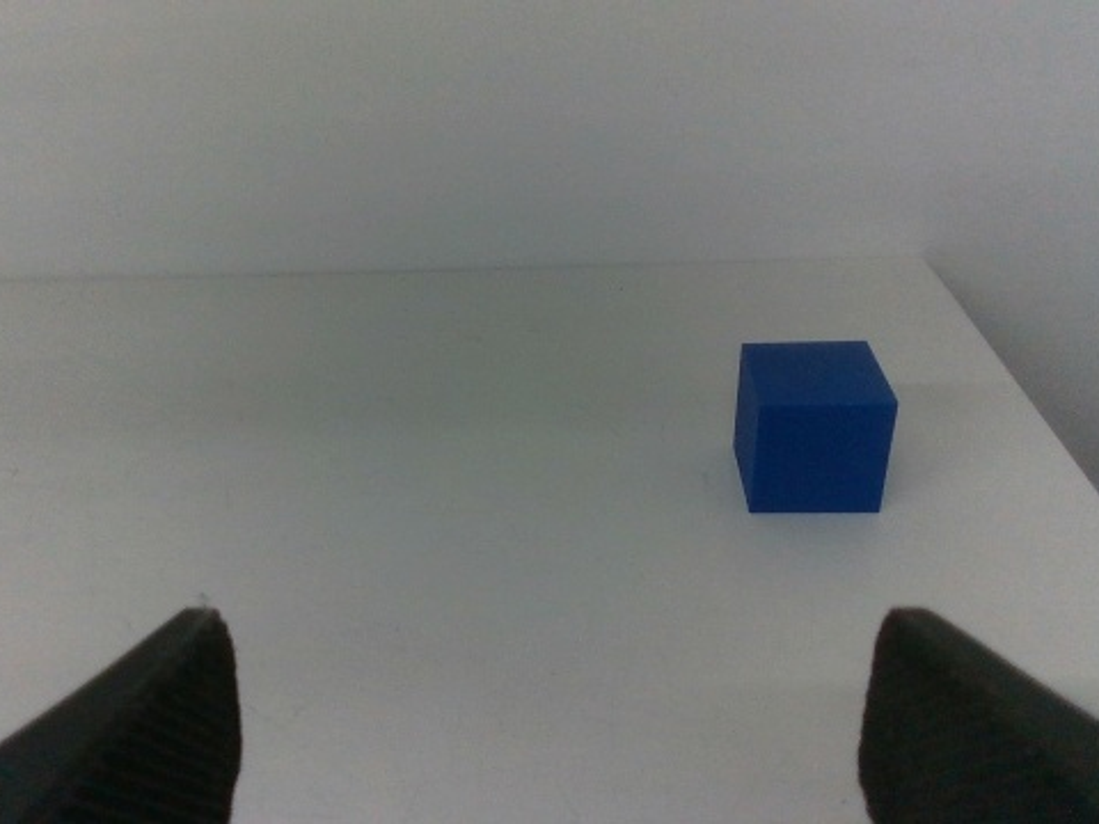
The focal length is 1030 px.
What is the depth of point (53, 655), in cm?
36.7
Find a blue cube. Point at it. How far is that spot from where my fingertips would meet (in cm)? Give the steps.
Where the fingertips would meet: pixel (555, 685), depth: about 11.9 cm
Blue cube: pixel (813, 397), depth: about 39.0 cm
Forward = object depth - fingertip depth = 39.0 - 11.9 = 27.1 cm
Right of the fingertips: about 11.2 cm
Down from the fingertips: about -3.6 cm
Total distance = sqrt(forward^2 + right^2 + down^2) = sqrt(27.1^2 + 11.2^2 + (-3.6)^2) = 29.5 cm
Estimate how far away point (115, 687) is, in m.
0.094
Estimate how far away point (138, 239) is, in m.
0.650
